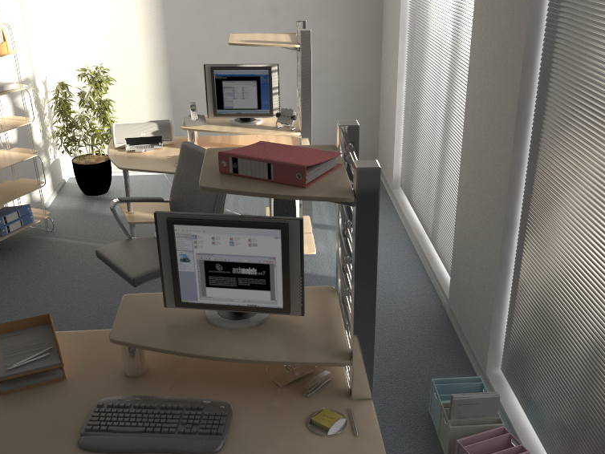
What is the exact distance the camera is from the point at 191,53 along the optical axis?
650 centimetres

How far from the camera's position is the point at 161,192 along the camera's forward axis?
21.1 ft

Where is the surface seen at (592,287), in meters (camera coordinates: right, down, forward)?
(1.08, 0.22, 2.61)

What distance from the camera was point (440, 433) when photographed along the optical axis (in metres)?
3.29

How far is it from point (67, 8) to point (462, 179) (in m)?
4.04

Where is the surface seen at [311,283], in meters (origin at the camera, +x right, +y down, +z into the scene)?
(0.06, 0.38, 4.78)

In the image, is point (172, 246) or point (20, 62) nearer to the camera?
point (172, 246)

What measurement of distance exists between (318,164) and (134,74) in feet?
15.4

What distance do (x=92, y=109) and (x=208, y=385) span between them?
430 cm

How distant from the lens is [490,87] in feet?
11.5

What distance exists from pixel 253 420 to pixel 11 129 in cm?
364

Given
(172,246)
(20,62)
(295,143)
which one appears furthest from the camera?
(20,62)

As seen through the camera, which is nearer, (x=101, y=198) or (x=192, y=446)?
(x=192, y=446)

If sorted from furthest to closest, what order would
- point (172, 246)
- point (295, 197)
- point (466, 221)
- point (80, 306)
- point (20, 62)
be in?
point (20, 62) > point (80, 306) > point (466, 221) > point (172, 246) > point (295, 197)

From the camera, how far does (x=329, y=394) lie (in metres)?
2.45

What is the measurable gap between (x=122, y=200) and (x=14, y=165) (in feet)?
7.06

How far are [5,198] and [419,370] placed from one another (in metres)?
3.30

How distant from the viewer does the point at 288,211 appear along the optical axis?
4.87 m

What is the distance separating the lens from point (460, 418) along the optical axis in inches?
124

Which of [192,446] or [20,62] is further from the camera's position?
[20,62]

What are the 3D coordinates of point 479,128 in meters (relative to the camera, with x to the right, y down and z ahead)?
(0.92, -0.51, 3.71)

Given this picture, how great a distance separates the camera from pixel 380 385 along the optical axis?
3705 mm

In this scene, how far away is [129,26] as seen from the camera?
6381mm
